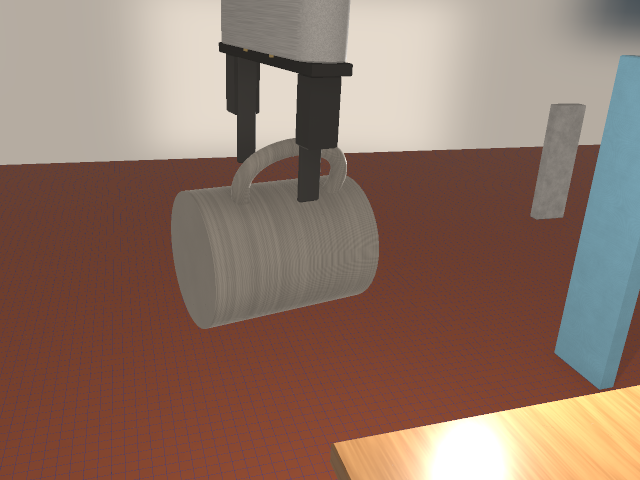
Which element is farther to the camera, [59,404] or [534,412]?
[59,404]

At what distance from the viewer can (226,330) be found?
224.7cm

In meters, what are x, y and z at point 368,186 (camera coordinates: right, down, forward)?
(0.340, -0.375, 4.123)

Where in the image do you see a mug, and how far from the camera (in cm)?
(272, 242), 32.3 cm

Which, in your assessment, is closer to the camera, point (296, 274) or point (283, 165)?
point (296, 274)

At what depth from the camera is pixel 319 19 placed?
26.6 centimetres

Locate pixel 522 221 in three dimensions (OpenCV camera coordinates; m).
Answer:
(1.227, -0.112, 3.570)

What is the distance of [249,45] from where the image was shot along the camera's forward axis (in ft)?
1.05

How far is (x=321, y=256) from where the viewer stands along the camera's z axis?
1.108ft

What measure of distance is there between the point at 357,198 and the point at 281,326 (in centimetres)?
197.7

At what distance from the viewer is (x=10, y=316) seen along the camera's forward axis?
227.6 centimetres

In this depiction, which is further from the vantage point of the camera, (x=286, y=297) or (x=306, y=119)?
(x=286, y=297)

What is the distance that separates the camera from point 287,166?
4532mm

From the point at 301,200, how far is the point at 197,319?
10.0cm

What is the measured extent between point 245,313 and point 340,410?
1.58 m

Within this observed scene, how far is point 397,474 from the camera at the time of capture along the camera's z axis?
0.61 meters

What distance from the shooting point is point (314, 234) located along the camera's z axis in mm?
335

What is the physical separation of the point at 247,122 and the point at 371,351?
186.1cm
